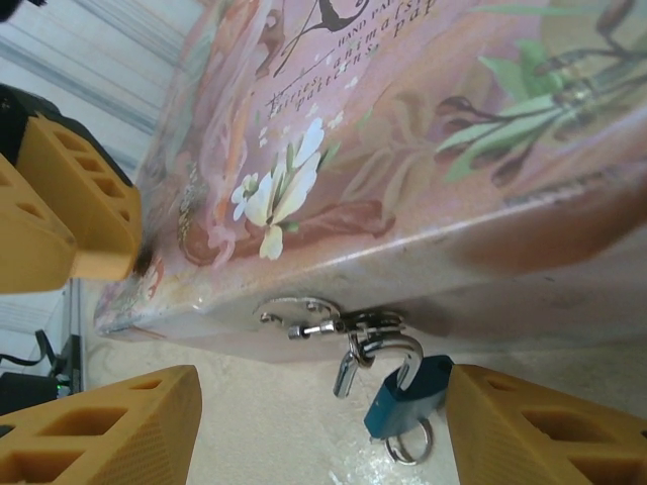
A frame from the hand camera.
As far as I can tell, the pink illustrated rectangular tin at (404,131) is 64 mm from the camera.
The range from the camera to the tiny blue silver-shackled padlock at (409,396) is 112 mm.
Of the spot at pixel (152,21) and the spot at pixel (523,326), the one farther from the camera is the spot at pixel (152,21).
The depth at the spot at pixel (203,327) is 111 mm.
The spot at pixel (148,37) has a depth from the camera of 611 mm.
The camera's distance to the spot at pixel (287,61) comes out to 112 mm.
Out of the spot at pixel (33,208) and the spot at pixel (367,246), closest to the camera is the spot at pixel (367,246).
